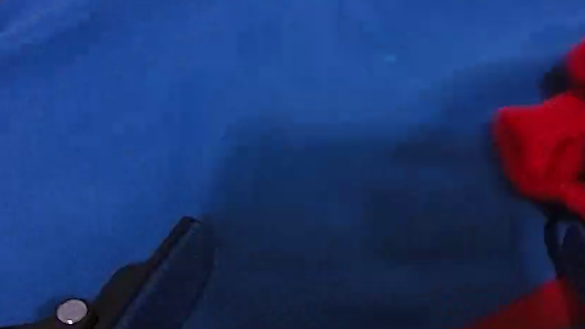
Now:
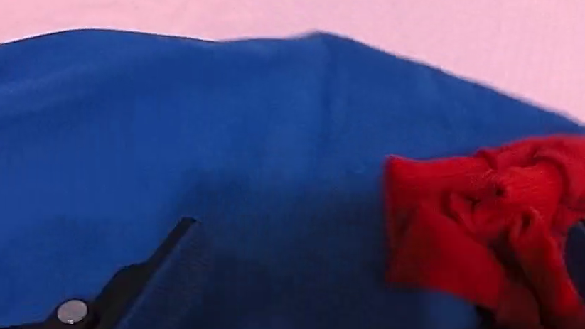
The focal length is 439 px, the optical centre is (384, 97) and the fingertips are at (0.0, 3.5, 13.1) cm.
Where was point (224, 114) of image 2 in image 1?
[228, 19]
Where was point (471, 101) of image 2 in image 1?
out of view
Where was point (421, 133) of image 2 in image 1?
[448, 9]
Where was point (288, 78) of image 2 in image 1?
out of view
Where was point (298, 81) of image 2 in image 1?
out of view
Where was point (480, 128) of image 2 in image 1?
out of view
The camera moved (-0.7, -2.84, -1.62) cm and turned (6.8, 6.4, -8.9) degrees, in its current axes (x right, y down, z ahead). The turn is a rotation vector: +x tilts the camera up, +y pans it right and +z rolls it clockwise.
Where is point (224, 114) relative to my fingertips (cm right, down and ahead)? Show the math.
Match in image 1: (228, 19)
Lens distortion: too large to triangulate
Estimated depth ≈ 17.2 cm
Right of the camera ≈ -6.6 cm
Down from the camera ≈ 0.7 cm
From the fingertips = (right, down, depth) - fingertips = (-6.6, 0.7, 17.2) - (0.0, 3.5, 13.1) = (-6.6, -2.8, 4.1) cm
Between the fingers? no
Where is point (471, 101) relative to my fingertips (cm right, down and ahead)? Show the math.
Match in image 1: out of view, so can't triangulate
Estimated depth ≈ 21.5 cm
Right of the camera = (x - centre x) * depth / focal length = (471 - 384) * 21.5 / 439 = 4.3 cm
Down from the camera = (y - centre y) * depth / focal length = (101 - 97) * 21.5 / 439 = 0.2 cm
From the fingertips = (right, down, depth) - fingertips = (4.3, 0.2, 21.5) - (0.0, 3.5, 13.1) = (4.3, -3.3, 8.4) cm
Between the fingers? no
